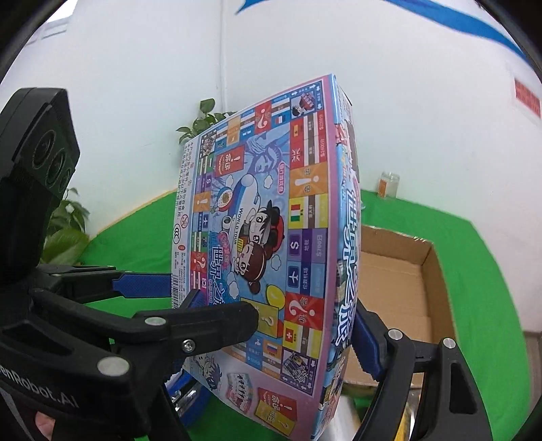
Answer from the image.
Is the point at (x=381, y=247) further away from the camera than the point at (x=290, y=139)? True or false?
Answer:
True.
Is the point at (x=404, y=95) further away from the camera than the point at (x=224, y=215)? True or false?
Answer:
True.
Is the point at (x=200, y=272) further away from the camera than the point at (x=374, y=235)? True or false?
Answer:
False.
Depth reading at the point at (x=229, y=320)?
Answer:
From the look of it, the point at (x=229, y=320) is 83 mm from the camera.
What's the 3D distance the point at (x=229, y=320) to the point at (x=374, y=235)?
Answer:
From the point at (x=229, y=320) to the point at (x=374, y=235) it is 502 mm.
